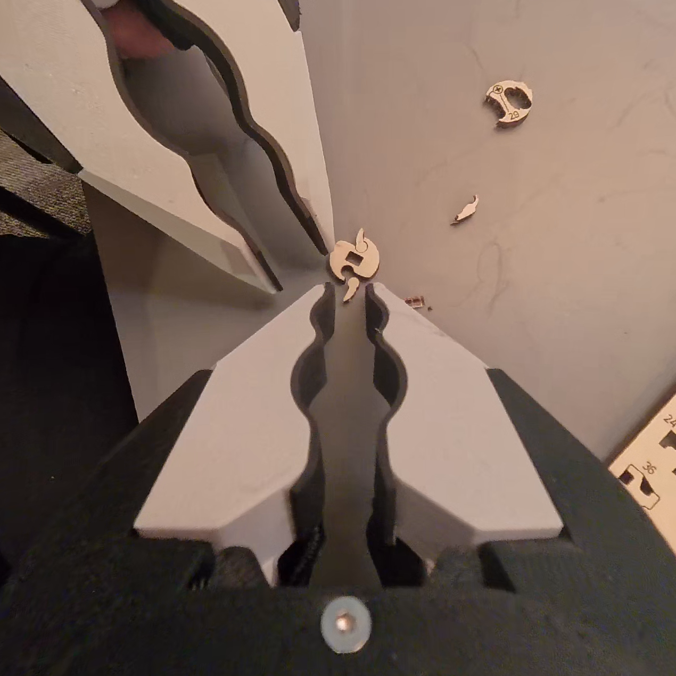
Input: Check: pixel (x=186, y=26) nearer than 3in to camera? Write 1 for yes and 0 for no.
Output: 0
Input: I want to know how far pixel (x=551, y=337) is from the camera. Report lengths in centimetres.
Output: 14.8cm, roughly.
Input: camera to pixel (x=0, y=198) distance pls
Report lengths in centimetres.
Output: Depth: 54.7cm.
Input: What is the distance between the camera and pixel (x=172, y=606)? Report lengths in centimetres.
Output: I'd estimate 5.2cm.
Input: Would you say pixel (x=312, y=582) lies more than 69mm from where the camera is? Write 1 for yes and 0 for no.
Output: 1
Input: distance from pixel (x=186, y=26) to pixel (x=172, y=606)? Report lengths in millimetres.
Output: About 128mm, straight-line.
